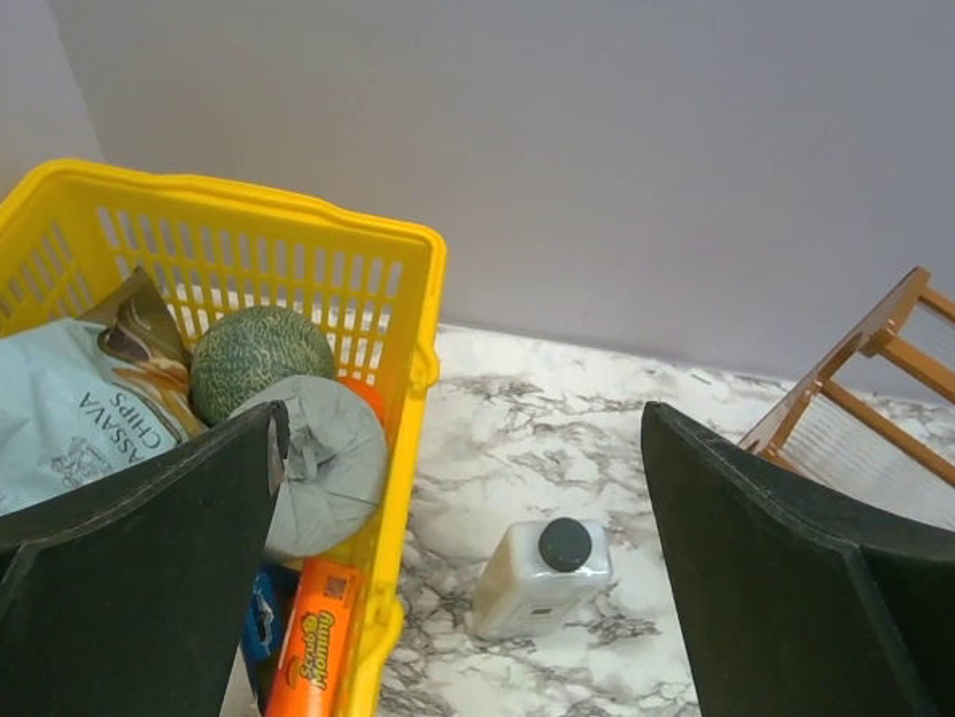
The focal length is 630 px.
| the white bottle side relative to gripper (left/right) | Right |
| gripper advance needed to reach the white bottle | 7 centimeters |
